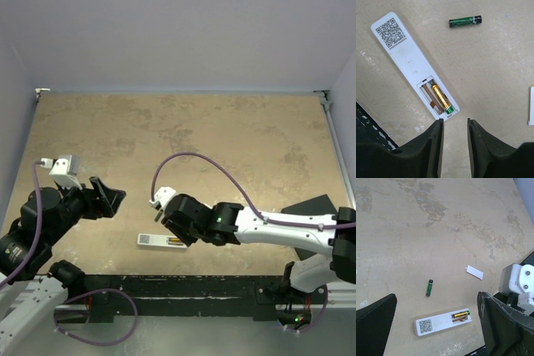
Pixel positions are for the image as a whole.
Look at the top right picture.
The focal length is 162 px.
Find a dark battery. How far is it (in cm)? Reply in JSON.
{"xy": [464, 21], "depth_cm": 20.7}
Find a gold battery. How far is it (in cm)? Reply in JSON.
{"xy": [440, 98], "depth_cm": 20.8}
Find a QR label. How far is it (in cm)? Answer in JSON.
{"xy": [390, 31], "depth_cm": 18.9}
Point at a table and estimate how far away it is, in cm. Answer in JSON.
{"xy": [505, 55], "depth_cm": 22.9}
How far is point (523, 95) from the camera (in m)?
0.24
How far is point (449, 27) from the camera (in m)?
0.21
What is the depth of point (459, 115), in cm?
23.9
